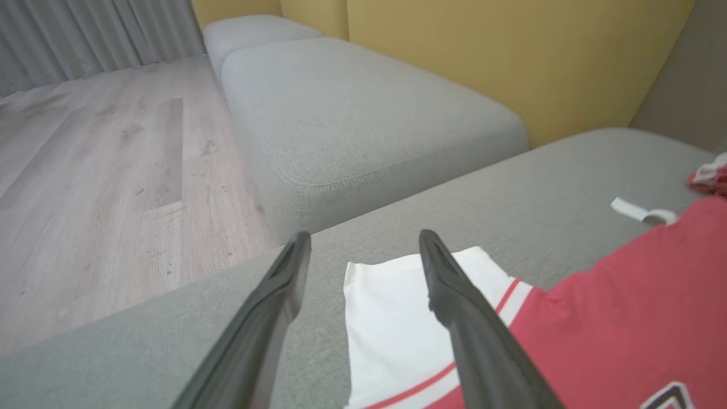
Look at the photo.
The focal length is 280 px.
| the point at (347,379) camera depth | 18.6cm. |
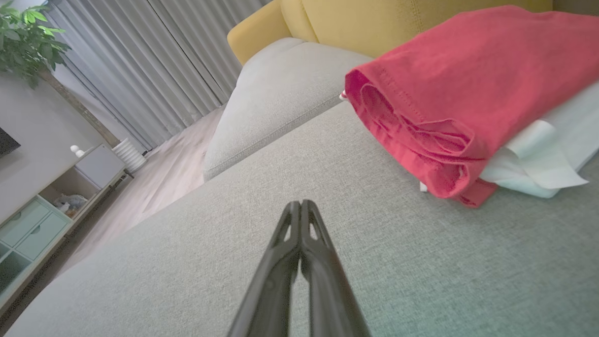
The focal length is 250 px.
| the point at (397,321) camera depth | 13.0cm. |
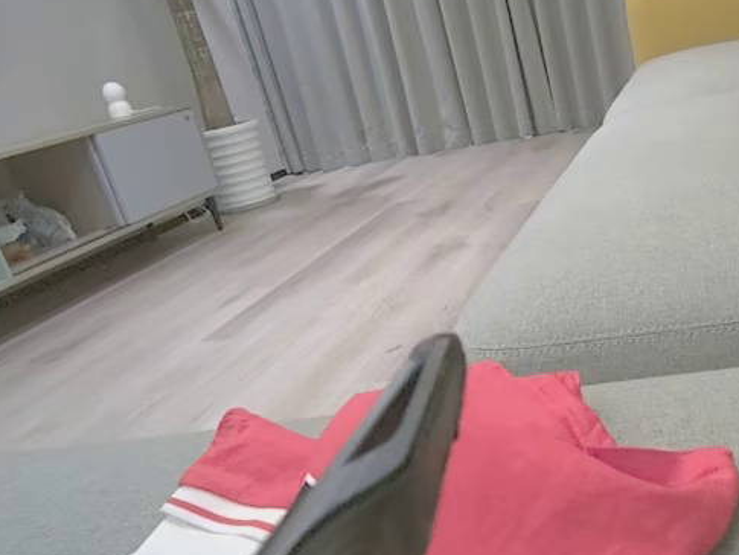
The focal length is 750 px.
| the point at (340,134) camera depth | 413.9cm. |
